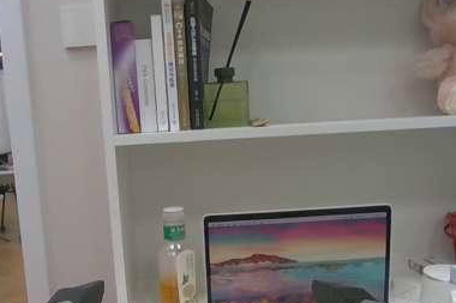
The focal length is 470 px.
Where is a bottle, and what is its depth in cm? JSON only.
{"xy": [177, 256], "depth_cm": 85.4}
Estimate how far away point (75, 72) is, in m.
1.038
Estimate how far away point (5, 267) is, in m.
3.607
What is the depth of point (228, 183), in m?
1.076
